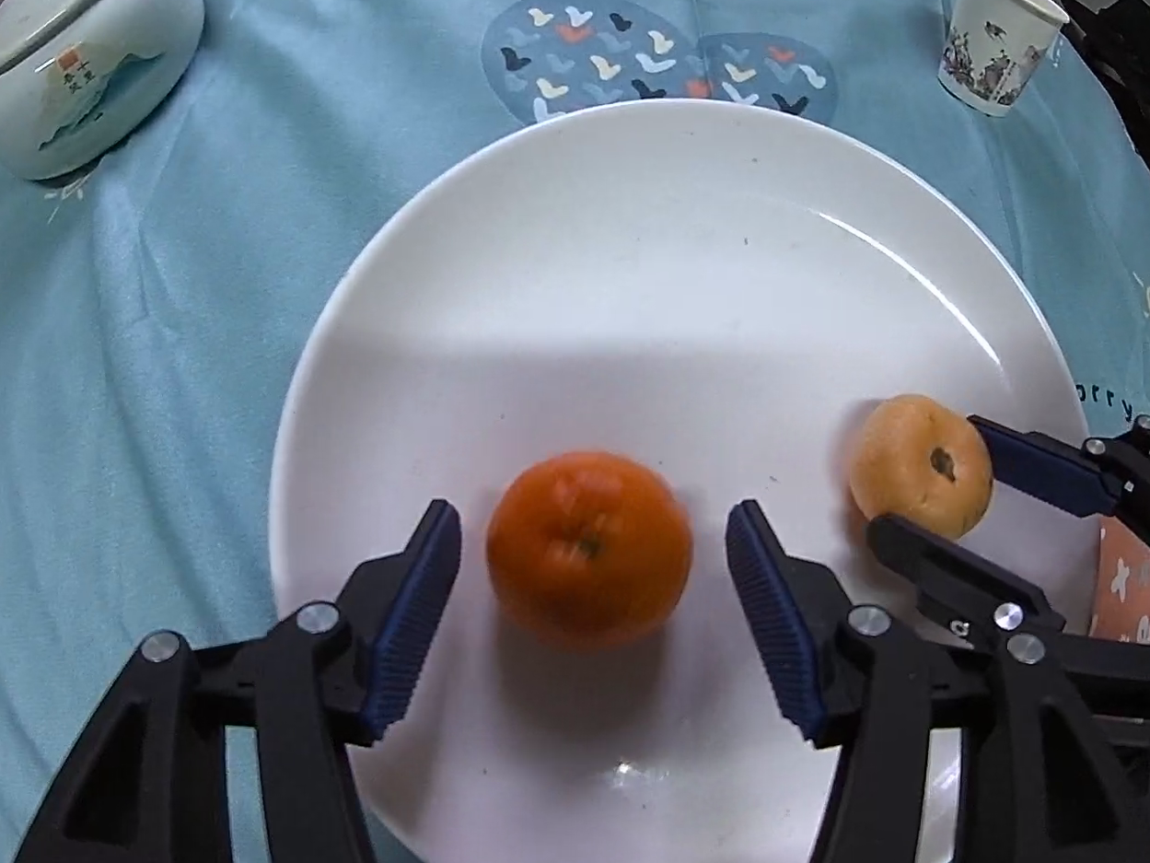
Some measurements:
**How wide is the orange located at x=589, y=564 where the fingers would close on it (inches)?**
Looks like 1.7 in.

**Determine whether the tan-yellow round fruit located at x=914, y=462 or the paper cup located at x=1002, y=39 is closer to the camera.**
Looks like the tan-yellow round fruit.

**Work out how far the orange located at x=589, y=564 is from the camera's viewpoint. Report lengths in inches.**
About 4.2 in.

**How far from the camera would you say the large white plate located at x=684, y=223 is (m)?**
Roughly 0.178 m.

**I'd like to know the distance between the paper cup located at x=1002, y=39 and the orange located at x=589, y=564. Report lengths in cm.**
Roughly 32.9 cm in a straight line.

